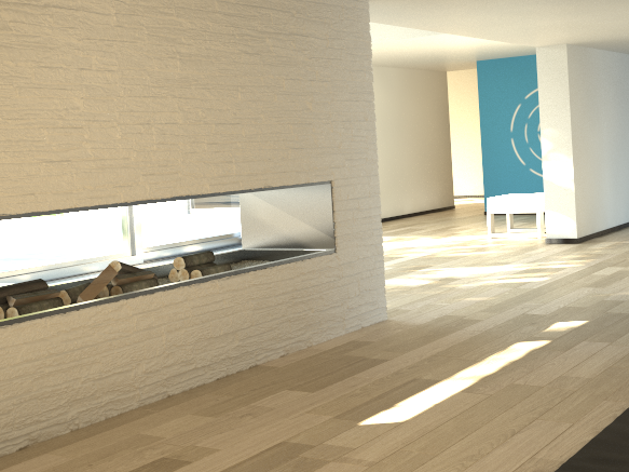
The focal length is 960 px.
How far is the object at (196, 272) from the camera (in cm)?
499.3
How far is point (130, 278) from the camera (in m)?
4.516
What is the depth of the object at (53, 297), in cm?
402.6
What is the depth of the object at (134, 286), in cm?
450.6
